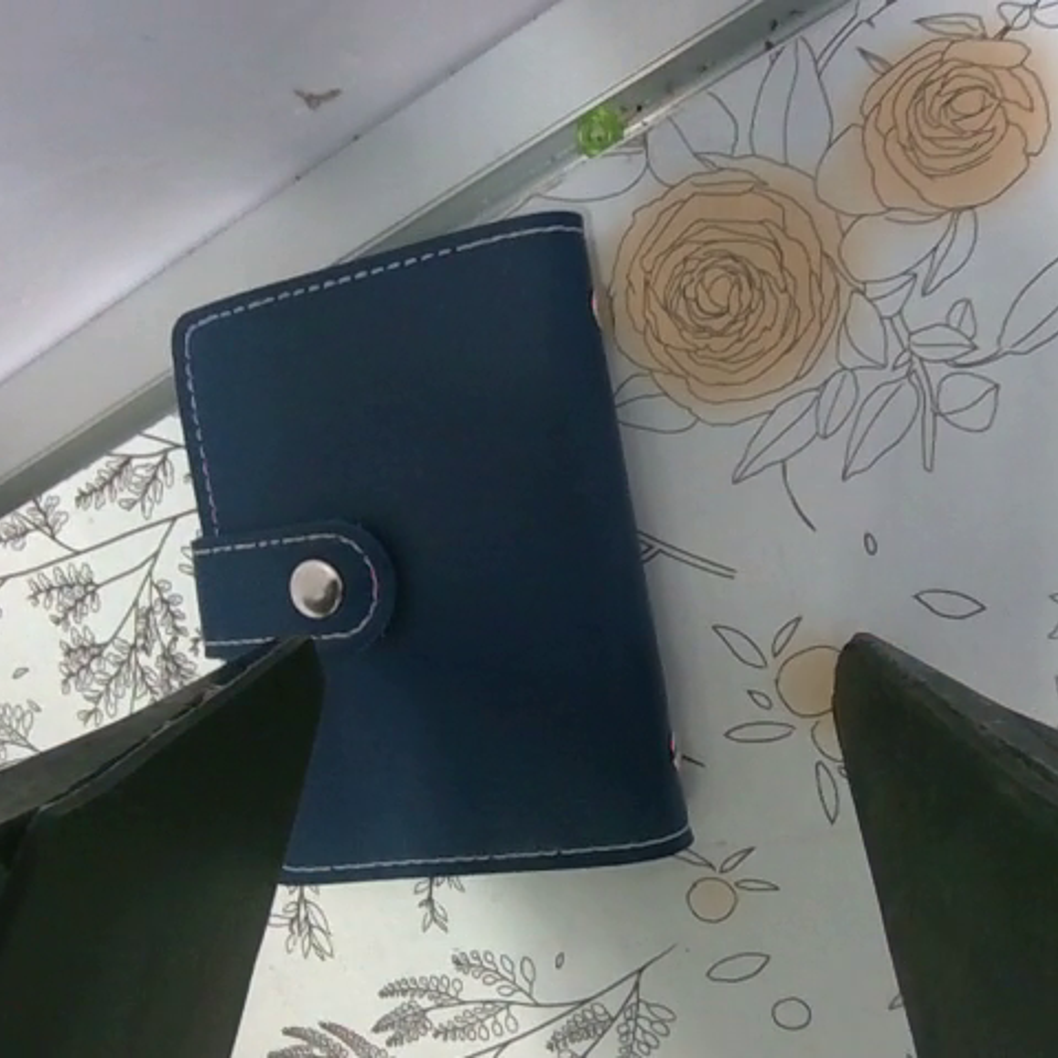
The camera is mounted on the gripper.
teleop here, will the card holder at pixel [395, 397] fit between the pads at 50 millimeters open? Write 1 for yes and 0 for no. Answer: 0
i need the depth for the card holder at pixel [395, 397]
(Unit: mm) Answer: 156 millimeters.
